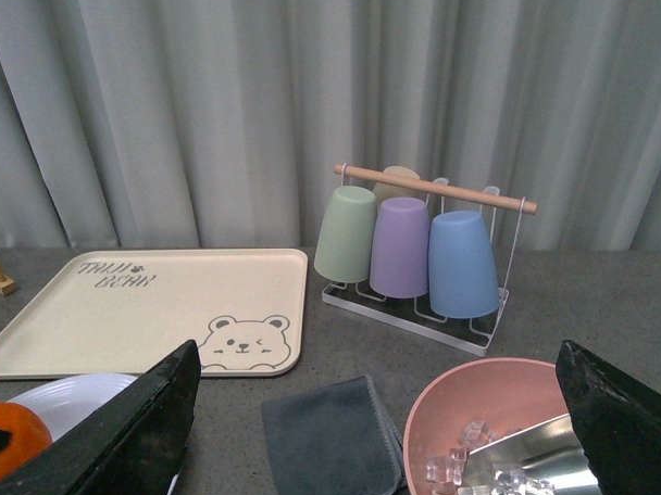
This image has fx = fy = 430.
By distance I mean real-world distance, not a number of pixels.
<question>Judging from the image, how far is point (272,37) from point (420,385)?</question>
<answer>approximately 19.6 inches</answer>
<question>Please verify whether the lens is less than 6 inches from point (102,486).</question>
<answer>yes</answer>
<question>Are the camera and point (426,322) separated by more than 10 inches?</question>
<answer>yes</answer>
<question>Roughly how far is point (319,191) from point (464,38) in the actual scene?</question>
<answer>approximately 12.5 inches</answer>
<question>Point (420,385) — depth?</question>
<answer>approximately 19.0 inches</answer>
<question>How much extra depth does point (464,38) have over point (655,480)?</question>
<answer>approximately 22.2 inches</answer>
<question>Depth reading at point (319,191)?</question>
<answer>approximately 28.6 inches</answer>
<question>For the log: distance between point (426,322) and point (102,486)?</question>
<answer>approximately 20.7 inches</answer>
